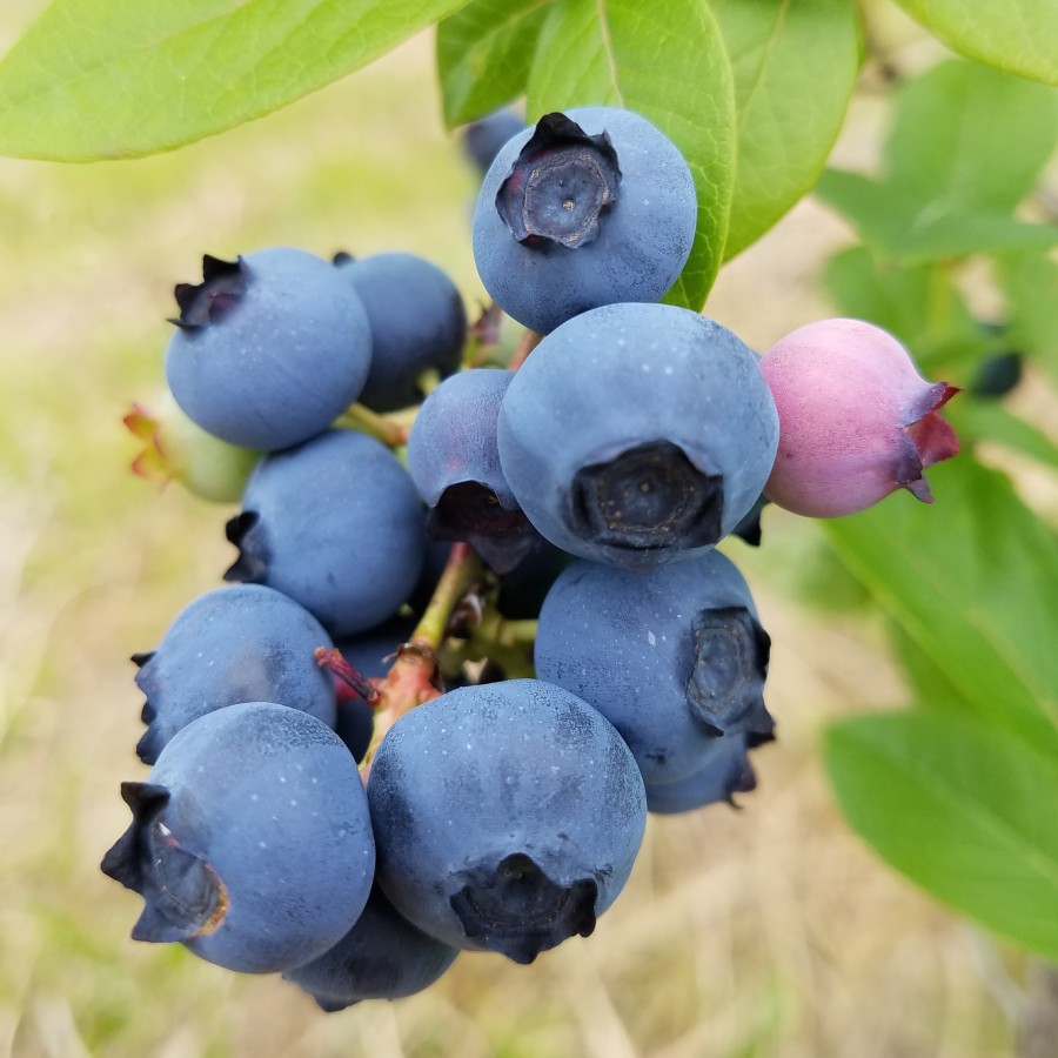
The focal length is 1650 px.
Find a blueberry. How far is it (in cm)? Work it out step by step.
Position in the image: (504, 816)
Edge pixels: (382, 886), (627, 748)
Apparent size = sqrt((627 - 382)^2 + (886 - 748)^2) = 281 px
Actual size: about 1.6 cm
Depth = focal length * actual size / apparent size = 1650 * 1.6 / 281 = 9.4 cm
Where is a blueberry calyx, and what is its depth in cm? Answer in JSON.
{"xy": [647, 500], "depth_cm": 9.0}
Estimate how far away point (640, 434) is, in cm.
8.7
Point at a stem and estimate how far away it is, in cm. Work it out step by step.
Position in the image: (423, 649)
Edge pixels: (362, 776), (473, 548)
Apparent size = sqrt((473 - 362)^2 + (776 - 548)^2) = 254 px
Actual size: about 1.6 cm
Depth = focal length * actual size / apparent size = 1650 * 1.6 / 254 = 10.4 cm
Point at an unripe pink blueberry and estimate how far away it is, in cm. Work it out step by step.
Position in the image: (850, 419)
Edge pixels: (829, 320), (869, 506)
Apparent size = sqrt((869 - 829)^2 + (506 - 320)^2) = 190 px
Actual size: about 1.2 cm
Depth = focal length * actual size / apparent size = 1650 * 1.2 / 190 = 10.4 cm
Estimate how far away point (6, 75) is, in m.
0.105
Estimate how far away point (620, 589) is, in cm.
10.1
